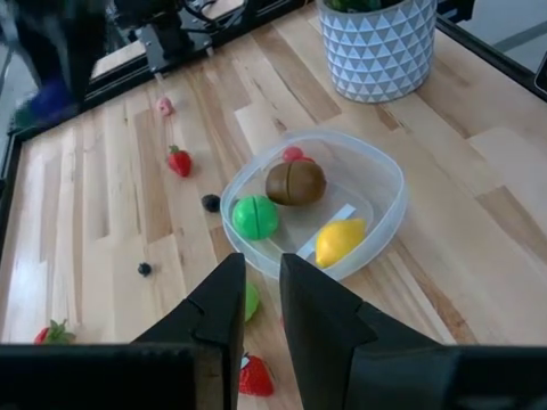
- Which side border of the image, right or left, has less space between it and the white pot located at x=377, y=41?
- Right.
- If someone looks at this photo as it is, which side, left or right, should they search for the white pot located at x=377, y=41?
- Right.
